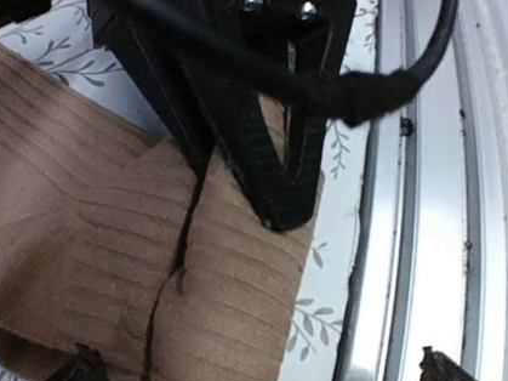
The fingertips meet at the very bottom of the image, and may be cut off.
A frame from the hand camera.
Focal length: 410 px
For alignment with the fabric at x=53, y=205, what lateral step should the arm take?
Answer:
Left: 7.1 cm
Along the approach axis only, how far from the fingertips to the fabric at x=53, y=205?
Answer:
4.9 cm
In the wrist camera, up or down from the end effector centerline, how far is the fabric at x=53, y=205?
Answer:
Up: 2.0 cm
